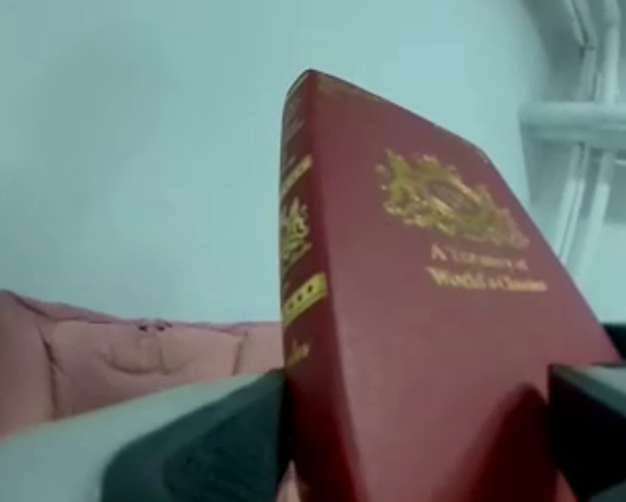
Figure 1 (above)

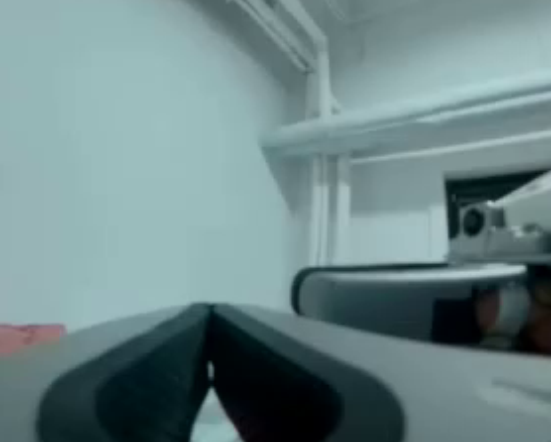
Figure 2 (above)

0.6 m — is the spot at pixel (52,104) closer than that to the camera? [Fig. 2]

Nope.

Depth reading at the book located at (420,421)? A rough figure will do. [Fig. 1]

About 0.07 m from the camera.

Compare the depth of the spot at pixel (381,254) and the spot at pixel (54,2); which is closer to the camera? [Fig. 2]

The spot at pixel (54,2) is nearer.

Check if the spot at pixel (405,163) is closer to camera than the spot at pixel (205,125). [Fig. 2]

Nope.

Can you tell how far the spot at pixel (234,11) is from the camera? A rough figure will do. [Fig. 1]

Approximately 0.66 m.

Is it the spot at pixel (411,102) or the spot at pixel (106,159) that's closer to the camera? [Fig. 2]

Looks like the spot at pixel (106,159).

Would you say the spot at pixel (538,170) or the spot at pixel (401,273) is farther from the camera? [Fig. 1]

That's the spot at pixel (538,170).

